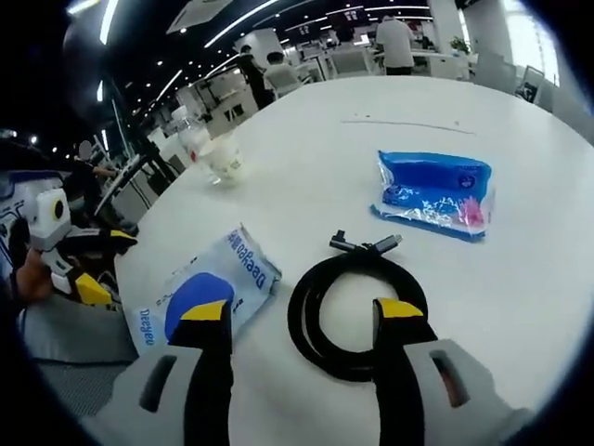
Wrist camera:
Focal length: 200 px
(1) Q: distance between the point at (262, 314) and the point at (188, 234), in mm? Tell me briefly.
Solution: Measured point to point, the point at (262, 314) and the point at (188, 234) are 208 mm apart.
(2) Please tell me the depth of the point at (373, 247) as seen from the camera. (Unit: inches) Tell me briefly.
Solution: Along the camera's viewing axis, the point at (373, 247) is 6.0 in out.
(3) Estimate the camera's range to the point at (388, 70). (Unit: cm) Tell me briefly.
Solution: Looking through the camera, the point at (388, 70) is about 175.4 cm away.
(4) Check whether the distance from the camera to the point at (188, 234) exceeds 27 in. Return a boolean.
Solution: False
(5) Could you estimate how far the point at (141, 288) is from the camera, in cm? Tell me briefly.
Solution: Relative to the camera, the point at (141, 288) sits at a depth of 24.4 cm.
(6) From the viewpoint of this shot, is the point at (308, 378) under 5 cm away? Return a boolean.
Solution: False
